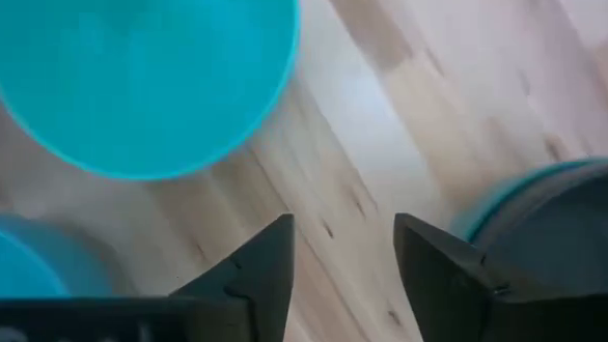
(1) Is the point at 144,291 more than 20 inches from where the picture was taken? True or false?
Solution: false
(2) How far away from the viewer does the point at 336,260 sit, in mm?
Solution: 232 millimeters
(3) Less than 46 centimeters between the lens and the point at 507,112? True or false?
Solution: true
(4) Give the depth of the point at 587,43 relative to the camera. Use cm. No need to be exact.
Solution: 22 centimeters
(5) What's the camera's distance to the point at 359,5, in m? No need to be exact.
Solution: 0.23 meters
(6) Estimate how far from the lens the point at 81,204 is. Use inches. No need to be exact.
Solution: 9 inches
